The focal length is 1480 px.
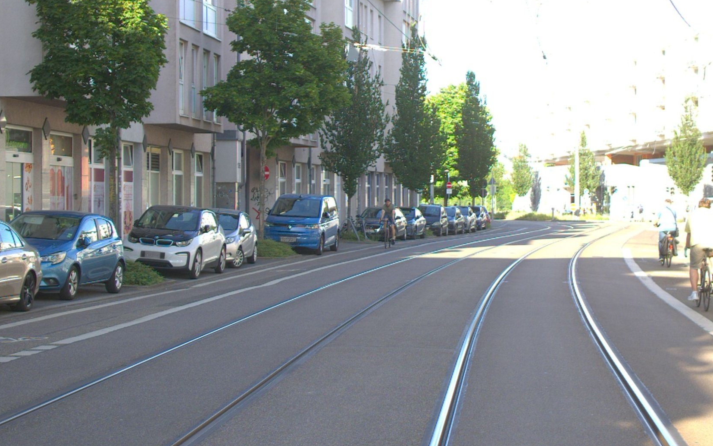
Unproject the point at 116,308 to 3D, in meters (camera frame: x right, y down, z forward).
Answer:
(-3.69, 1.30, 22.67)

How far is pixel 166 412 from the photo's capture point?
35.4 feet

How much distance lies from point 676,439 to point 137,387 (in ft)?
15.4

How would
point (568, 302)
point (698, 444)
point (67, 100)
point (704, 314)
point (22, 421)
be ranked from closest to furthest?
point (698, 444) < point (22, 421) < point (704, 314) < point (568, 302) < point (67, 100)

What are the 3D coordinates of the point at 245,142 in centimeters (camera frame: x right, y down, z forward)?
(-396, -286, 5275)

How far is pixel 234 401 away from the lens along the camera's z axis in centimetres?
1150

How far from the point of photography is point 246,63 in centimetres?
5280

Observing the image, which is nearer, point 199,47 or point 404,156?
point 199,47

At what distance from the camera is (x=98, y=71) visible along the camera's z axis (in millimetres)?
29765

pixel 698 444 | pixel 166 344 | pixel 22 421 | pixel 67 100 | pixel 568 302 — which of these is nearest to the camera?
pixel 698 444

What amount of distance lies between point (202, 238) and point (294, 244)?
11.8m

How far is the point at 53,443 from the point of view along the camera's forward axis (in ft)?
30.9

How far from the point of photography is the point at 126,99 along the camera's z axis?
99.4 ft

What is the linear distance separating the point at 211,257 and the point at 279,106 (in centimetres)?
1232

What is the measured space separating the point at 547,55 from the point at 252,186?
15406mm

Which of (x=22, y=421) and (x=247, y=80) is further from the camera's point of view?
(x=247, y=80)

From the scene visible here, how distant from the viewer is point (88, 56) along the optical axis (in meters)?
30.1

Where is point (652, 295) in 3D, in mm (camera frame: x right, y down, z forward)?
(5065, 1226, 25327)

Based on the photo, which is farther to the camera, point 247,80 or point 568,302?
point 247,80

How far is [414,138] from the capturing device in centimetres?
7256

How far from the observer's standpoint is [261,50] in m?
45.7

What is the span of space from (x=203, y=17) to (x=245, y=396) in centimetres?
3442

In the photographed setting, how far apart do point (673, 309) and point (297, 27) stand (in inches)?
960
